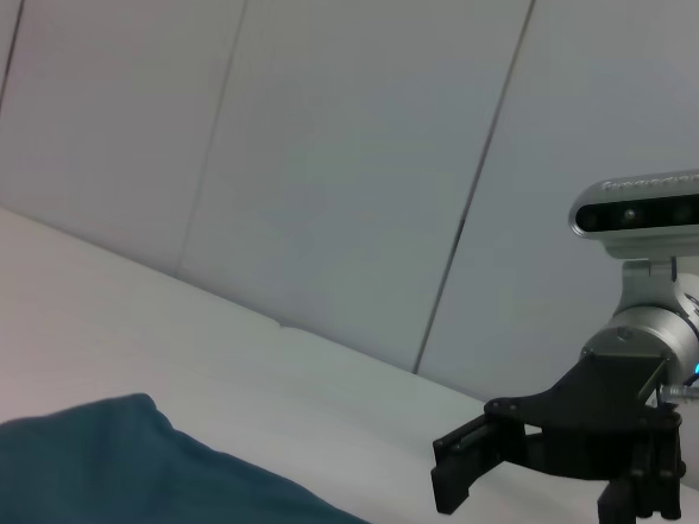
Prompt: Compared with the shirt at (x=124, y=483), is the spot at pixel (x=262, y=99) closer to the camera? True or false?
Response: false

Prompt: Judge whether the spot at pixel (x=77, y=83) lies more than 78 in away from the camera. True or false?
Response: false

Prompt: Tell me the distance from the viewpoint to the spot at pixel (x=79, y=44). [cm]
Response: 112.0

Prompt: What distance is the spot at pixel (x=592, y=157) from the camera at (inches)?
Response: 33.2

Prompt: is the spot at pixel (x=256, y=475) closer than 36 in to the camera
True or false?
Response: true

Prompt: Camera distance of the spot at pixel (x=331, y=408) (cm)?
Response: 70.3

